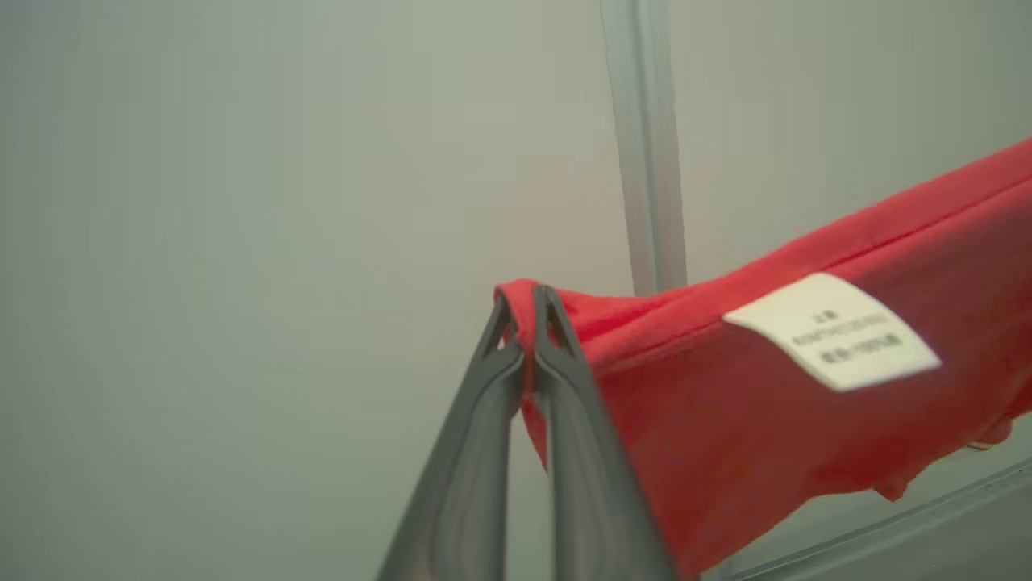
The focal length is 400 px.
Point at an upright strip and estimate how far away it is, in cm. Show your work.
Location: (645, 145)
Opposite edges: (618, 148), (678, 144)
Size in pixels = sqrt((678 - 618)**2 + (148 - 144)**2) = 60 px
True size ~ 5.6 cm
Distance = focal length * true size / size in pixels = 400 * 5.6 / 60 = 37.3 cm
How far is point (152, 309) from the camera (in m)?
0.289
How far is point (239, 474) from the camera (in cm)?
33.9
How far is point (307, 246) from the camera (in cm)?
31.1
